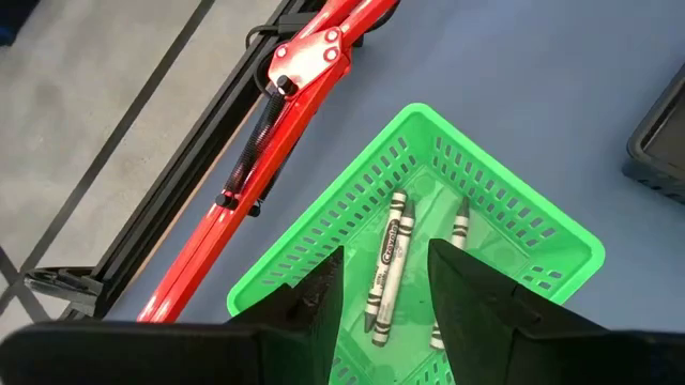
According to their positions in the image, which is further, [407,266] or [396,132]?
[407,266]

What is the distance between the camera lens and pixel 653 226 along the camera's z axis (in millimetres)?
187

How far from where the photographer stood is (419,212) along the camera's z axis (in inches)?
8.84

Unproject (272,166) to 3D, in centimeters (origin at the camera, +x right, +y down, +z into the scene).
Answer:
(-4.5, -1.8, 21.3)

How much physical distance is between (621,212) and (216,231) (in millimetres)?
235

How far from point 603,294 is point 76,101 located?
2204 millimetres

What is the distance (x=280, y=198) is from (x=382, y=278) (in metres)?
0.098

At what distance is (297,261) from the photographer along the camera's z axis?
205 millimetres

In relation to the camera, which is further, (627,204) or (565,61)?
(565,61)

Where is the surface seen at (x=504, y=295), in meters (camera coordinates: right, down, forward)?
(0.031, 0.019, 0.067)

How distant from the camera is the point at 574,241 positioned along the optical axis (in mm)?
151

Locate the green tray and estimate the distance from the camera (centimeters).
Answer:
[514,214], 17.8 centimeters

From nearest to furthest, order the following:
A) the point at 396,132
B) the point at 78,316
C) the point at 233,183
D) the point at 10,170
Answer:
1. the point at 396,132
2. the point at 233,183
3. the point at 78,316
4. the point at 10,170

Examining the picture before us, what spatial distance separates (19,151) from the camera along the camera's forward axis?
1.792 metres

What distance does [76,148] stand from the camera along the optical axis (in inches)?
64.98

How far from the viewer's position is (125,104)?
1.599 meters

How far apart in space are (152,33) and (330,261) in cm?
195.9

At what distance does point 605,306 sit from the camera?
187 mm
